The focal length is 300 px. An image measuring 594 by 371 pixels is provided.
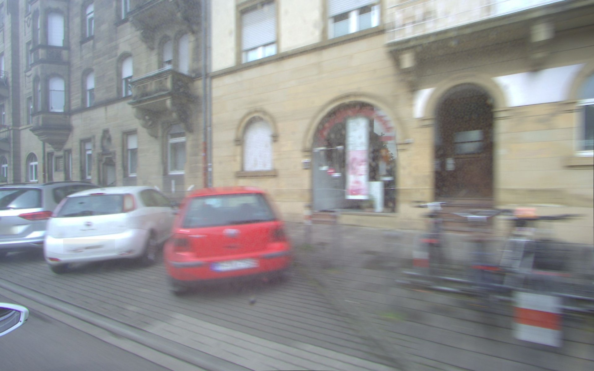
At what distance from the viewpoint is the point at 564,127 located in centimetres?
640

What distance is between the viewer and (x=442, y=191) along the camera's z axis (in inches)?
394

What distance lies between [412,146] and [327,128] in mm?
2645

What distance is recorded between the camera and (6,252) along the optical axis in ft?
23.2

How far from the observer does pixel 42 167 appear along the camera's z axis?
19718 mm

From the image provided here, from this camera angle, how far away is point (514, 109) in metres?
6.85

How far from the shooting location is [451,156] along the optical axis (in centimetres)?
1001

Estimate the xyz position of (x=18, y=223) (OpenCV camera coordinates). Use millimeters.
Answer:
(-5503, 610, 5996)

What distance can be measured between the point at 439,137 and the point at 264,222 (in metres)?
6.77

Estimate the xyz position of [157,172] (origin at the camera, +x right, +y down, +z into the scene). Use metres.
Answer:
(-6.25, -0.81, 13.57)

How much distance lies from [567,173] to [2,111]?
32.6 meters

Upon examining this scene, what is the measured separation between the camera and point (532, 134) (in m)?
6.69

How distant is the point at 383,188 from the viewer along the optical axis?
889 cm

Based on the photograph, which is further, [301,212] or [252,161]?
[252,161]

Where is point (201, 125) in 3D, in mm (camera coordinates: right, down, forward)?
(-3813, -2525, 12109)

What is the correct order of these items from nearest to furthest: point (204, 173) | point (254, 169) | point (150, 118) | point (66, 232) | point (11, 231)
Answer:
point (66, 232) < point (11, 231) < point (254, 169) < point (204, 173) < point (150, 118)

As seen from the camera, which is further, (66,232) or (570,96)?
(570,96)

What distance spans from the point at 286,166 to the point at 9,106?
78.5ft

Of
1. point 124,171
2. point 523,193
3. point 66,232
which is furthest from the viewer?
point 124,171

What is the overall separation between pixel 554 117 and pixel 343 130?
252 inches

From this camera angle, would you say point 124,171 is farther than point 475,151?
Yes

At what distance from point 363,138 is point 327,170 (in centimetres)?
222

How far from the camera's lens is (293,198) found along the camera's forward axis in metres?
9.88
